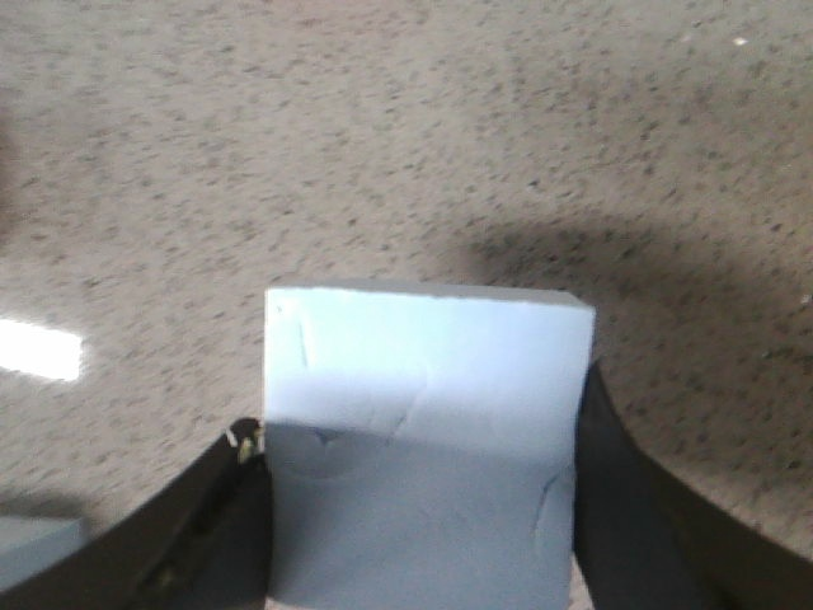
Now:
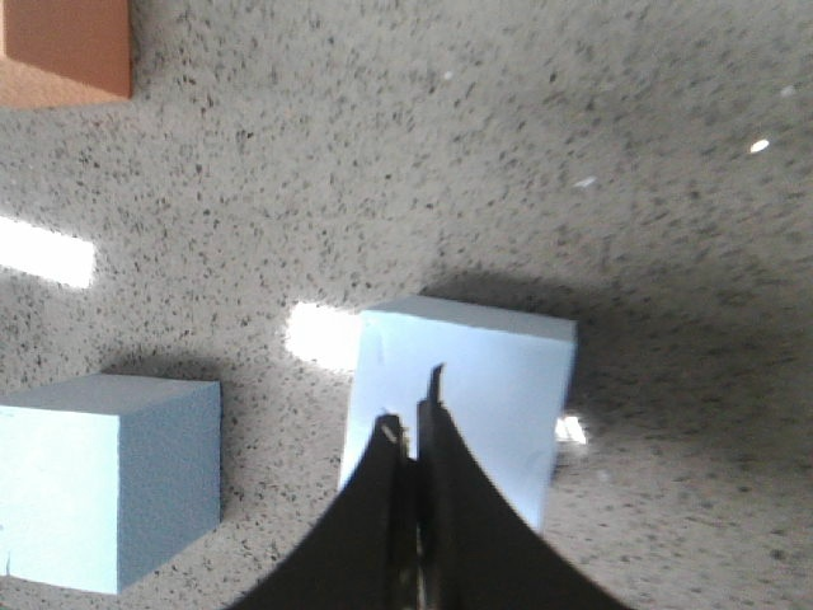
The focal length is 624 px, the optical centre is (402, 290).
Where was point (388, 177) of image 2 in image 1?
[218, 315]
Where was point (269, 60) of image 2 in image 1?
[109, 213]
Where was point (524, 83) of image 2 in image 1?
[330, 225]
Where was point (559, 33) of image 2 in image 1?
[356, 180]
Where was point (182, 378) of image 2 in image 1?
[42, 520]
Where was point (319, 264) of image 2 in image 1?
[161, 402]
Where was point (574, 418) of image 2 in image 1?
hidden
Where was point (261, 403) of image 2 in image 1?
hidden
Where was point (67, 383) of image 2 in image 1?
out of view
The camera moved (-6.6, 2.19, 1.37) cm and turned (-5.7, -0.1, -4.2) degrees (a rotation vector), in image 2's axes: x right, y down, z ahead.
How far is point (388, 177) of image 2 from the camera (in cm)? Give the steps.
Same point in image 1: (218, 315)
Lens distortion: small
Without the rotation = (218, 315) rotated by (5.7, 0.1, 4.2) degrees = (220, 239)
Shift in x = 220 − 388 = -168 px
Pixels from centre = 220 − 402 = -182 px
Depth = (focal length × move right − pixels from centre × move ahead) / shift = (624 × (-6.6) − (-182) × 1.37) / (-168) = (-4118.4 − (-249.34)) / (-168) = -3869.06 / (-168) = 23.0 cm
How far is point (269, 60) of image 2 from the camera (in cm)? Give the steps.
Same point in image 1: (109, 213)
Lens distortion: small
Without the rotation = (109, 213) rotated by (5.7, 0.1, 4.2) degrees = (114, 127)
Shift in x = 114 − 269 = -155 px
Pixels from centre = 114 − 402 = -288 px
Depth = (focal length × move right − pixels from centre × move ahead) / shift = (624 × (-6.6) − (-288) × 1.37) / (-155) = (-4118.4 − (-394.56)) / (-155) = -3723.84 / (-155) = 24.0 cm
